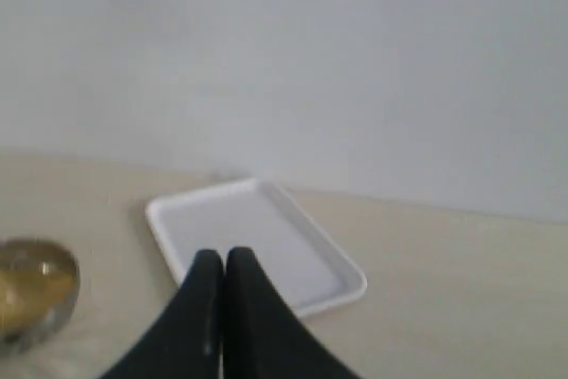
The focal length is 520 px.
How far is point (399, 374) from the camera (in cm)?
47.5
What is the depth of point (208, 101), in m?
0.703
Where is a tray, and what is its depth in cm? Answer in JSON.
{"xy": [252, 213], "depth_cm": 68.9}
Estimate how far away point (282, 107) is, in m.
0.683
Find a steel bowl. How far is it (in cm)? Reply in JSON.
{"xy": [44, 255], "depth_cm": 54.6}
